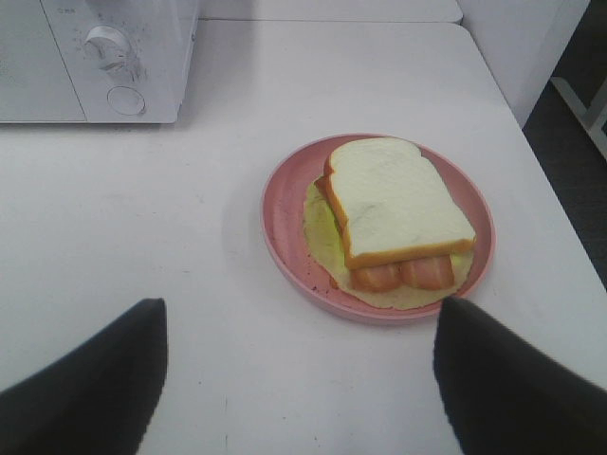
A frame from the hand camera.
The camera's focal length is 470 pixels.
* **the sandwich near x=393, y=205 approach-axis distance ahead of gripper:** 27.2 cm
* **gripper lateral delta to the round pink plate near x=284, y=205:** left: 1.2 cm
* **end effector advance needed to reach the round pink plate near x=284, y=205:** 32.2 cm
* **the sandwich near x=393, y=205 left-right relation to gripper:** right
